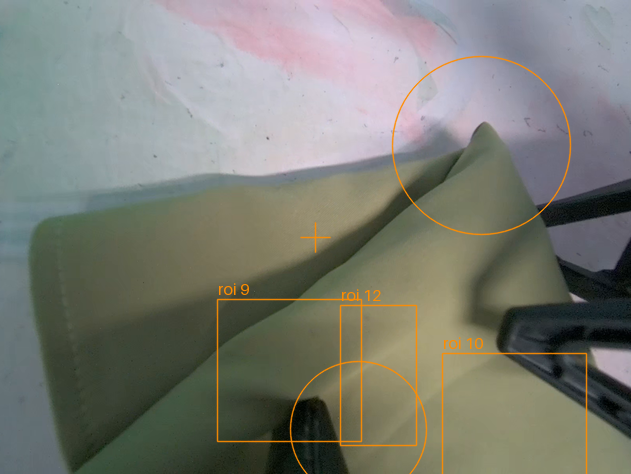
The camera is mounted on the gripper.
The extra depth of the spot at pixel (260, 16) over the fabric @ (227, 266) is three centimetres.
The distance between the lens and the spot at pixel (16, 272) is eight centimetres.
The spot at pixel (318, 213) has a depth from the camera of eleven centimetres.
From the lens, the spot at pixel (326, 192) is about twelve centimetres away.
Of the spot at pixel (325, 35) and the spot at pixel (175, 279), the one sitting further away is the spot at pixel (325, 35).
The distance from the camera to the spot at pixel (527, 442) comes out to ten centimetres.
